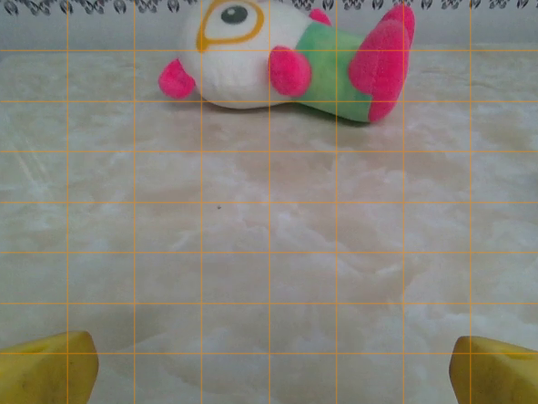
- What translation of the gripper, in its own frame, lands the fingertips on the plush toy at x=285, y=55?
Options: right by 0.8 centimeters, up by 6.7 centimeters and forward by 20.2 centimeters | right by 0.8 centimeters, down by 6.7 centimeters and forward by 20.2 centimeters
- right by 0.8 centimeters, up by 6.7 centimeters and forward by 20.2 centimeters
